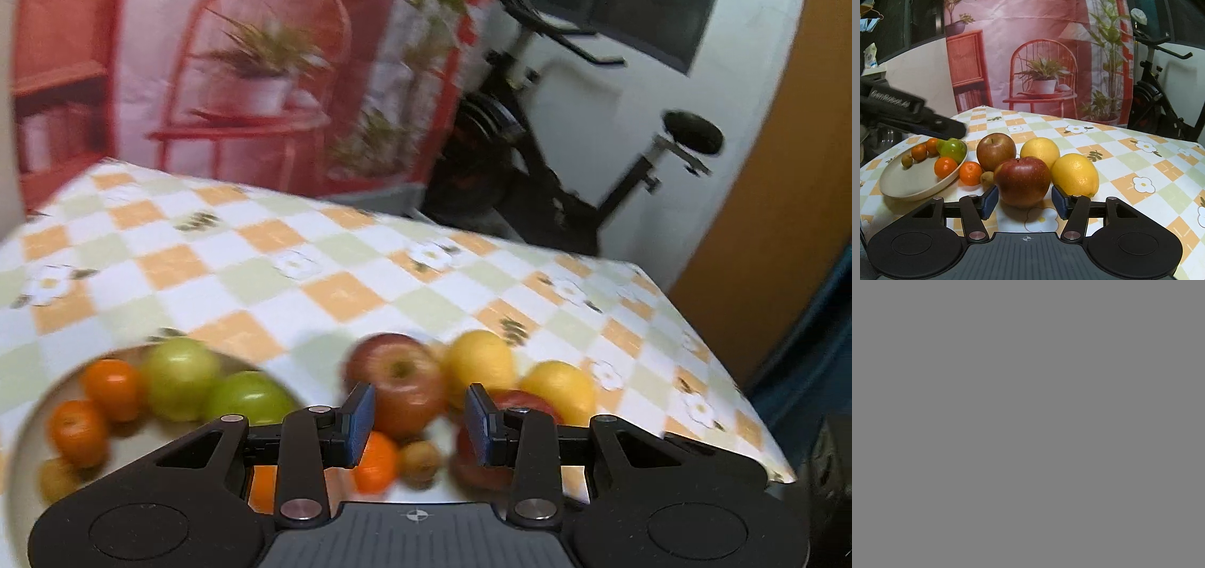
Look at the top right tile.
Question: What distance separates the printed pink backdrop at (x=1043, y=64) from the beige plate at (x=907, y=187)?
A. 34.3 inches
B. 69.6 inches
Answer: A. 34.3 inches

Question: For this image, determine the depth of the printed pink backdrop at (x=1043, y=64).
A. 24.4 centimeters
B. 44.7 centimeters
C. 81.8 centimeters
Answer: C. 81.8 centimeters

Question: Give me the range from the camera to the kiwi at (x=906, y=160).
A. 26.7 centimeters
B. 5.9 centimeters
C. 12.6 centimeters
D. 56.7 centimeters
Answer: A. 26.7 centimeters

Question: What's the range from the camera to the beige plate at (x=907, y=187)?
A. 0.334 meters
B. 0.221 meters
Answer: B. 0.221 meters

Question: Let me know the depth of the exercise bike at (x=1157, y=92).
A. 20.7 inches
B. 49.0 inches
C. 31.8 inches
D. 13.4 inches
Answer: C. 31.8 inches

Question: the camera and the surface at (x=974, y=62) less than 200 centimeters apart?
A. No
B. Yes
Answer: B. Yes

